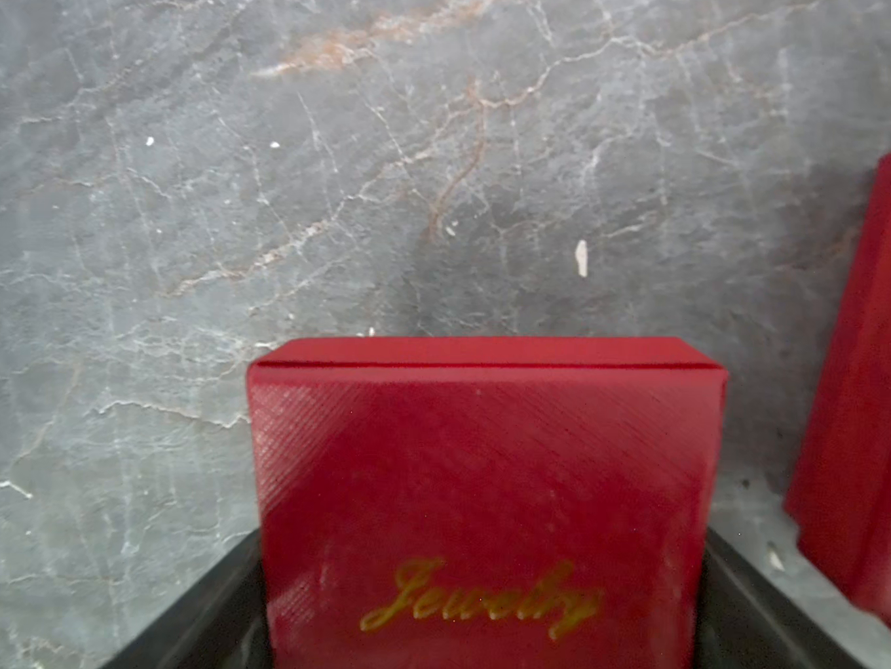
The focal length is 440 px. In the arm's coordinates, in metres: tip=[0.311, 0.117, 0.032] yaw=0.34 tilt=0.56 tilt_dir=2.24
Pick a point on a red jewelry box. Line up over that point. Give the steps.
Red jewelry box: at (481, 508)
Spot straight below the gripper: (482, 546)
Error right in the image ~ 0.003 m
Error up in the image ~ 0.016 m
Image right, in the arm's axes = (cos(yaw), sin(yaw)) = (cos(0.34), sin(0.34)) = (0.943, 0.333)
Image up, in the arm's axes = (-sin(yaw), cos(yaw)) = (-0.333, 0.943)
Move = error right * image right + error up * image up = 0.003 * (0.943, 0.333) + 0.016 * (-0.333, 0.943) = (-0.002, 0.016) m
Goal = tip + move = (0.311, 0.117) + (-0.002, 0.016) = (0.309, 0.133) m
Length of the move = sqrt((-0.002)**2 + 0.016**2) = 0.016 m
Lined up to begin with (within 0.02 m)? 0.016 < 0.02, so yes
